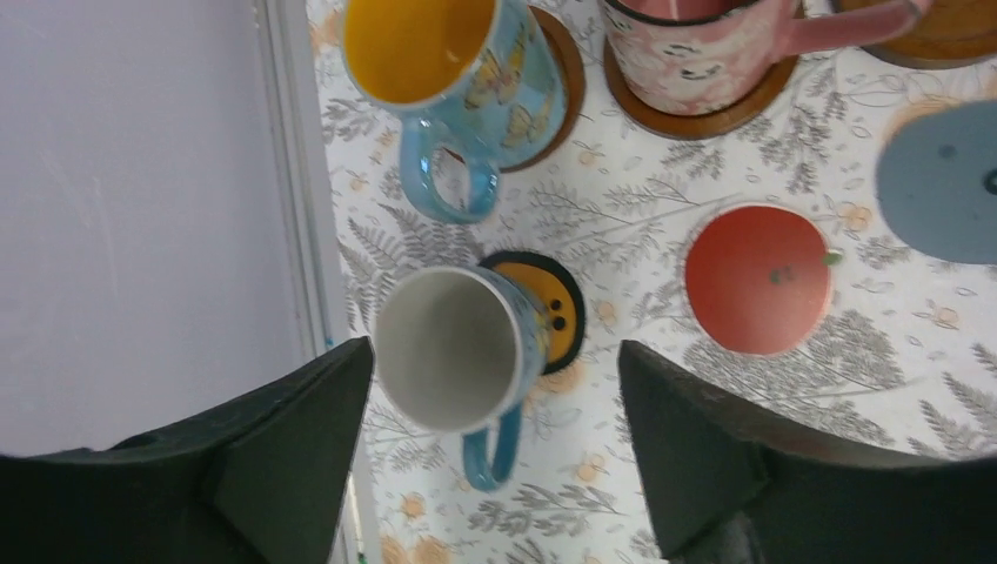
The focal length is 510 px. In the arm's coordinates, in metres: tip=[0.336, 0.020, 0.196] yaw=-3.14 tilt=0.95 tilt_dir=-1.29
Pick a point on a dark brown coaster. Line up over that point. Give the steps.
Dark brown coaster: at (950, 41)
Where the gripper would land: (599, 323)
Offset right in the picture ≈ 0.177 m
Offset up in the picture ≈ 0.144 m
Picture right, in the arm's axes = (cos(yaw), sin(yaw)) = (cos(-3.14), sin(-3.14)) = (-1.000, -0.002)
Picture up, in the arm's axes = (-sin(yaw), cos(yaw)) = (0.002, -1.000)
Move = offset right · picture right + offset up · picture up = 0.177 · (-1.000, -0.002) + 0.144 · (0.002, -1.000) = (-0.177, -0.144) m
Target = tip + move = (0.336, 0.020) + (-0.177, -0.144) = (0.159, -0.124) m
Length of the move = √((-0.177)² + (-0.144)²) = 0.228 m
Lined up to begin with (within 0.02 m)? 0.228 ≥ 0.02, so no
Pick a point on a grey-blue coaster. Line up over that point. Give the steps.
Grey-blue coaster: at (936, 170)
Where the gripper would land: (599, 323)
Offset right in the picture ≈ 0.175 m
Offset up in the picture ≈ 0.082 m
Picture right, in the arm's axes = (cos(yaw), sin(yaw)) = (cos(-3.14), sin(-3.14)) = (-1.000, -0.002)
Picture up, in the arm's axes = (-sin(yaw), cos(yaw)) = (0.002, -1.000)
Move = offset right · picture right + offset up · picture up = 0.175 · (-1.000, -0.002) + 0.082 · (0.002, -1.000) = (-0.175, -0.082) m
Target = tip + move = (0.336, 0.020) + (-0.175, -0.082) = (0.161, -0.062) m
Length of the move = √((-0.175)² + (-0.082)²) = 0.193 m
Lined up to begin with (within 0.02 m)? 0.193 ≥ 0.02, so no
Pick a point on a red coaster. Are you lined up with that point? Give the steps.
Red coaster: at (756, 269)
Where the gripper would land: (599, 323)
Offset right in the picture ≈ 0.091 m
Offset up in the picture ≈ 0.032 m
Picture right, in the arm's axes = (cos(yaw), sin(yaw)) = (cos(-3.14), sin(-3.14)) = (-1.000, -0.002)
Picture up, in the arm's axes = (-sin(yaw), cos(yaw)) = (0.002, -1.000)
Move = offset right · picture right + offset up · picture up = 0.091 · (-1.000, -0.002) + 0.032 · (0.002, -1.000) = (-0.091, -0.032) m
Target = tip + move = (0.336, 0.020) + (-0.091, -0.032) = (0.245, -0.012) m
Length of the move = √((-0.091)² + (-0.032)²) = 0.096 m
Lined up (within 0.02 m)? 0.096 ≥ 0.02, so no
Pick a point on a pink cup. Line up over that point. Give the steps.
Pink cup: at (697, 61)
Where the gripper would land: (599, 323)
Offset right in the picture ≈ 0.059 m
Offset up in the picture ≈ 0.116 m
Picture right, in the arm's axes = (cos(yaw), sin(yaw)) = (cos(-3.14), sin(-3.14)) = (-1.000, -0.002)
Picture up, in the arm's axes = (-sin(yaw), cos(yaw)) = (0.002, -1.000)
Move = offset right · picture right + offset up · picture up = 0.059 · (-1.000, -0.002) + 0.116 · (0.002, -1.000) = (-0.059, -0.116) m
Target = tip + move = (0.336, 0.020) + (-0.059, -0.116) = (0.277, -0.096) m
Length of the move = √((-0.059)² + (-0.116)²) = 0.130 m
Lined up to begin with (within 0.02 m)? 0.130 ≥ 0.02, so no
